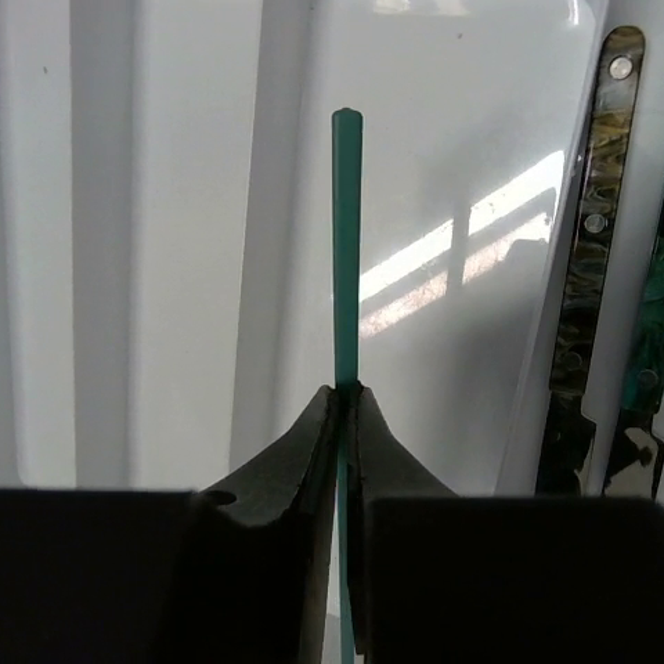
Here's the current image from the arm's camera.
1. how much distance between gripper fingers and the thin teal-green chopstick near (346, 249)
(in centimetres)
4.5 centimetres.
